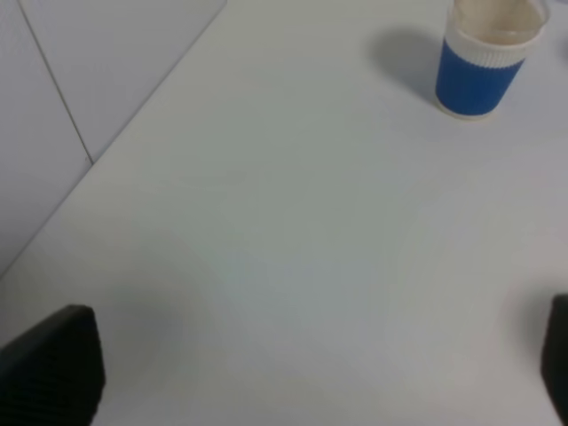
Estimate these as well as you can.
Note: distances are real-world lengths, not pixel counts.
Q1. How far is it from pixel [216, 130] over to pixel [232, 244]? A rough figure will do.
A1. Estimated: 125 millimetres.

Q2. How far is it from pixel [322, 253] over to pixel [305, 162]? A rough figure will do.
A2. Estimated: 94 millimetres.

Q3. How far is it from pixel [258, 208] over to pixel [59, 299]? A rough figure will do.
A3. Estimated: 159 millimetres.

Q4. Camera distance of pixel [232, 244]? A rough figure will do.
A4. 410 millimetres or so.

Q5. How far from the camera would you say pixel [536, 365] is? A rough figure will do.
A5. I'd say 355 millimetres.

